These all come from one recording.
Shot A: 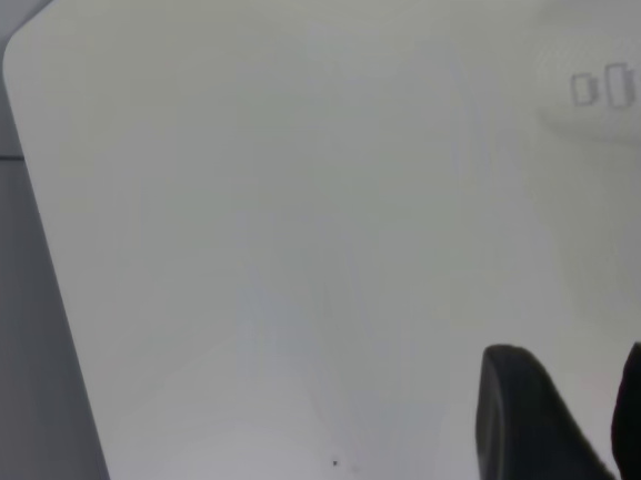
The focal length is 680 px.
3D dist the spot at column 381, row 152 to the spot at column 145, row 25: 0.21 m.
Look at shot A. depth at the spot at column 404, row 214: 0.39 m.
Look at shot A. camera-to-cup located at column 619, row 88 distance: 0.33 m.
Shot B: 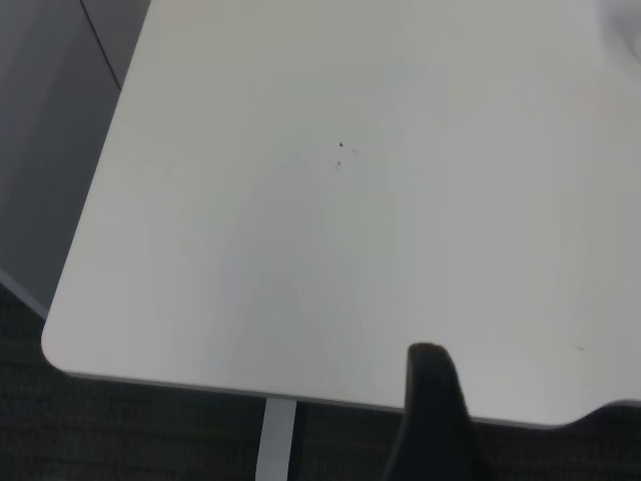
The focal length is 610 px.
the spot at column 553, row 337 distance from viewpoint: 0.48 m.
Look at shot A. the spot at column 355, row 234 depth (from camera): 0.41 m.
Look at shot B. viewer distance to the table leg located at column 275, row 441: 1.22 m.
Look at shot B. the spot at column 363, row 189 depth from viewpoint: 0.54 m.
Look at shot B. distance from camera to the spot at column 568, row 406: 0.45 m.
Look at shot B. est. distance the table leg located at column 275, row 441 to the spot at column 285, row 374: 0.81 m.
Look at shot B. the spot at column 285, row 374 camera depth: 0.47 m.
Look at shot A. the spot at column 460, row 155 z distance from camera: 0.37 m.
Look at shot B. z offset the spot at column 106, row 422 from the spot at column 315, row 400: 0.85 m.
